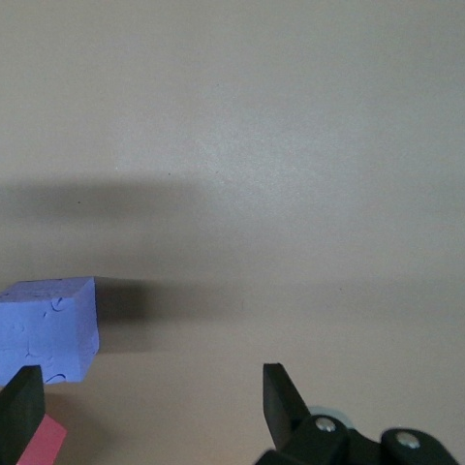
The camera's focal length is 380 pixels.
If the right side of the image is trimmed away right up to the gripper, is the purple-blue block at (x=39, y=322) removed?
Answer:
no
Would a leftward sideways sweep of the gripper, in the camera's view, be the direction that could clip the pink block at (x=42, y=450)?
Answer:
yes
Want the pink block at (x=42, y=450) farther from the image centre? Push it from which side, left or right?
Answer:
right
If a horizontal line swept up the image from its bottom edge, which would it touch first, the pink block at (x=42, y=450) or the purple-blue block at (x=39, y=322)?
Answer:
the pink block
